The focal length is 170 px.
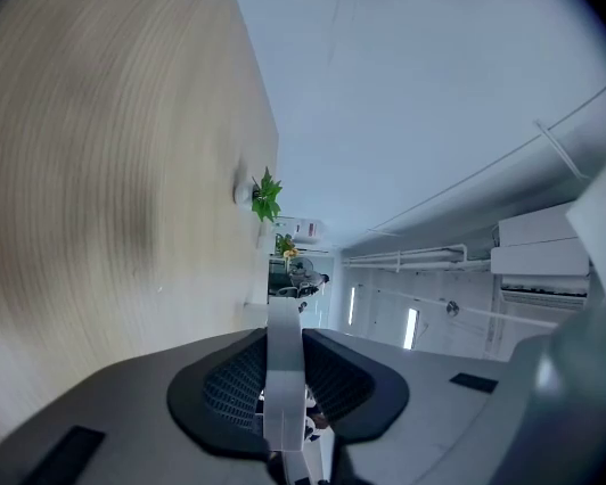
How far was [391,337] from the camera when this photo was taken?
4.305 metres

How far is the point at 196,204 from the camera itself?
21.5cm

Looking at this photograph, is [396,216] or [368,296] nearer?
[396,216]

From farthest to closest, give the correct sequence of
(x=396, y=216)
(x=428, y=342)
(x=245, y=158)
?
1. (x=428, y=342)
2. (x=396, y=216)
3. (x=245, y=158)

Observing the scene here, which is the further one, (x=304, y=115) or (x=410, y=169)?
(x=410, y=169)

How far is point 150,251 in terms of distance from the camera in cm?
13.8

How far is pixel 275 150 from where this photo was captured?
0.778 meters

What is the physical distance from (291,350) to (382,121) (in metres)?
1.028

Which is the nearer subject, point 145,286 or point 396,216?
point 145,286

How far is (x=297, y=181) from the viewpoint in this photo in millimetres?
1492

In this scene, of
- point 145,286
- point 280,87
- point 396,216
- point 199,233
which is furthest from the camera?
point 396,216

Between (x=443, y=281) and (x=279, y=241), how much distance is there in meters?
3.806

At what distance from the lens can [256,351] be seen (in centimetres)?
8.4

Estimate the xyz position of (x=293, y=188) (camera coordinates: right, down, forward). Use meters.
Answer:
(-0.090, -0.531, 1.633)

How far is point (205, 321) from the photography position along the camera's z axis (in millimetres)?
266

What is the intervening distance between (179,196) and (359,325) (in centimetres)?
639.0

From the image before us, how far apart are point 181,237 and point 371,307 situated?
20.363ft

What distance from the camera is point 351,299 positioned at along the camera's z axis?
5641 millimetres

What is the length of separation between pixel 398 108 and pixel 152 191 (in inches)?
38.70

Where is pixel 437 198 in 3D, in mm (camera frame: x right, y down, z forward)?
(1408, -451, 1533)

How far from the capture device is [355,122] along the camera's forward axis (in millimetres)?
774

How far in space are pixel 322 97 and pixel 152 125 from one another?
0.792m

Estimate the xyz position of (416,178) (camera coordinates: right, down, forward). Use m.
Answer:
(0.929, -0.520, 1.234)
